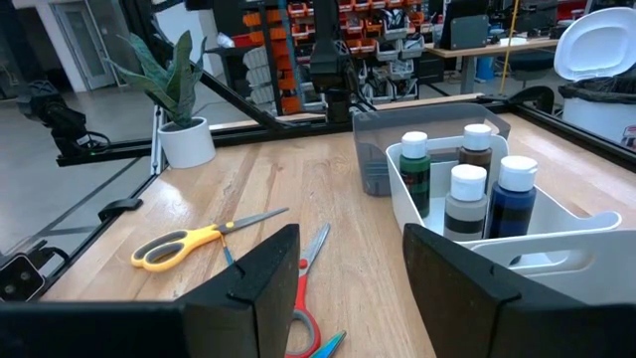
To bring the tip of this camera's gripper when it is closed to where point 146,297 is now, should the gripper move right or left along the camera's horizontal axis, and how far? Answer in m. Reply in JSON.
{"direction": "left", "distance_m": 0.185}

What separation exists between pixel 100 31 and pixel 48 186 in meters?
3.225

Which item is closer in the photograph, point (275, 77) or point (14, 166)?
point (275, 77)

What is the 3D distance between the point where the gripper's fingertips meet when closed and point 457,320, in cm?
4.4

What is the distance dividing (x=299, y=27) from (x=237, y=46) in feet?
4.861

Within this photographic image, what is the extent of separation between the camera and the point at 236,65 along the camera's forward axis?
347.3 cm

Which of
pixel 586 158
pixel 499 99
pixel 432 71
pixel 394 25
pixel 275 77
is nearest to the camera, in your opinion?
pixel 586 158

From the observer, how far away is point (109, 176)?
2.937m

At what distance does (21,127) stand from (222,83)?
5994 mm

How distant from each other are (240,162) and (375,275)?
387 millimetres

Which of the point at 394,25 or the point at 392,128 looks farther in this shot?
the point at 394,25

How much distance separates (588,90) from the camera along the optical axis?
1.622 m

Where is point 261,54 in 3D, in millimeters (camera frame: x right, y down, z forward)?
(-468, -1050, 2670)

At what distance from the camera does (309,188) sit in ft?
1.616

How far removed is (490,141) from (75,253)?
519mm

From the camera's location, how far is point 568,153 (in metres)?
0.486

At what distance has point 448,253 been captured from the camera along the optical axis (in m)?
0.081

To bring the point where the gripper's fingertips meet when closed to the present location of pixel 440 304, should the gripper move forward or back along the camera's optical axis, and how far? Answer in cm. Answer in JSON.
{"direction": "back", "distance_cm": 2.9}

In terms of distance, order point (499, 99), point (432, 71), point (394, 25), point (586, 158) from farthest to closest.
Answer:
point (432, 71), point (394, 25), point (499, 99), point (586, 158)

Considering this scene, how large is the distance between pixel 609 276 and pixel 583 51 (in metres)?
2.050

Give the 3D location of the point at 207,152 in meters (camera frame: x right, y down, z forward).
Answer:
(-0.220, -0.056, 0.639)

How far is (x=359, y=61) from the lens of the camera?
7.336 feet

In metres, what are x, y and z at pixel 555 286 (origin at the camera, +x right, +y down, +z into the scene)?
(0.171, 0.077, 0.230)

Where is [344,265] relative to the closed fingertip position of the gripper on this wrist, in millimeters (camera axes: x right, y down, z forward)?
(16, 69, 224)

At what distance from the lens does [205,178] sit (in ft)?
1.869

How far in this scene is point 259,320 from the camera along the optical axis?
61 mm

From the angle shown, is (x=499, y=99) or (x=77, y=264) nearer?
(x=77, y=264)
